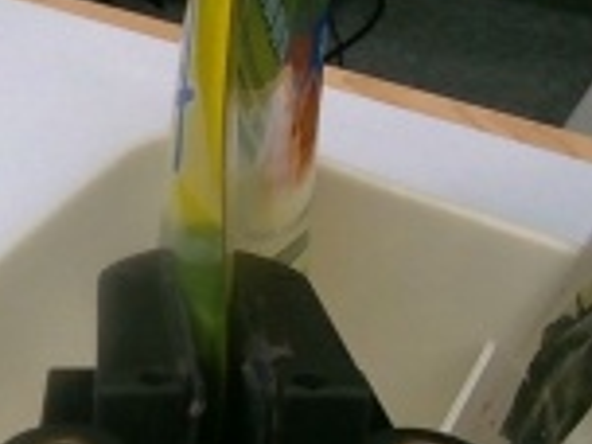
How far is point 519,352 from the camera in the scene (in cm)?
19.3

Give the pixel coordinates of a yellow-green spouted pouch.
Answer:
(243,37)

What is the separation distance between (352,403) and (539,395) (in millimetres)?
112

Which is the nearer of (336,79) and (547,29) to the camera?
(336,79)

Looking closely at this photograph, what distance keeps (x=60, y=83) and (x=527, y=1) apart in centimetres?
155.8

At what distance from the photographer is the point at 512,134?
16.18 inches

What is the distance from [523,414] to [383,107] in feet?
0.751

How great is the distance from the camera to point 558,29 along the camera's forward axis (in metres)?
1.743

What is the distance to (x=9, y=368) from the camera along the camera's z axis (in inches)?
7.42

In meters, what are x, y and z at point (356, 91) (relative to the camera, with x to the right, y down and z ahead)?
(0.025, -0.060, 0.417)

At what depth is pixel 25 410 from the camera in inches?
7.73

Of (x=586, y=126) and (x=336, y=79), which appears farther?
(x=586, y=126)

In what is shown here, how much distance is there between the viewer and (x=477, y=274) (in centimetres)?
20.6

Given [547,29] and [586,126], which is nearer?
[586,126]

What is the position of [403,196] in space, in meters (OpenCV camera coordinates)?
(0.023, -0.005, 0.206)

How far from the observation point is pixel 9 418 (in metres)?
0.193

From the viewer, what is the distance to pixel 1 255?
0.593 feet

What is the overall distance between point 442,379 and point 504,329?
1.01 inches
